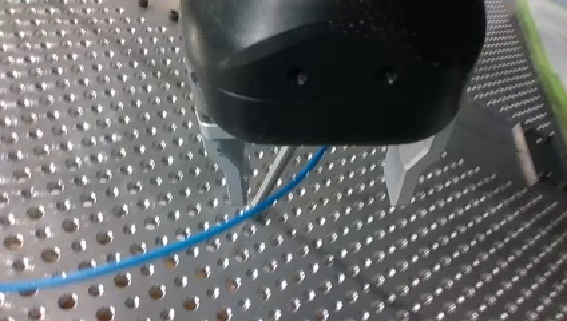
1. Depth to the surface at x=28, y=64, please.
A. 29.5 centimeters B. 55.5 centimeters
A. 29.5 centimeters
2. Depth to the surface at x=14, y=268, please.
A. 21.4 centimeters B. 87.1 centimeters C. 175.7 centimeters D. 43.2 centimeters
A. 21.4 centimeters
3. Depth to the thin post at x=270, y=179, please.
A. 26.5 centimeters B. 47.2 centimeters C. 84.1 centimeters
A. 26.5 centimeters
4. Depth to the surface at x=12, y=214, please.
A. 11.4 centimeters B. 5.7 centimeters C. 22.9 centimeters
C. 22.9 centimeters
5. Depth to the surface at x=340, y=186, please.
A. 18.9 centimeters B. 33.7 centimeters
B. 33.7 centimeters
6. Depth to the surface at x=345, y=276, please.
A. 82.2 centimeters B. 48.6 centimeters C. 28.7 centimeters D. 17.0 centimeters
C. 28.7 centimeters
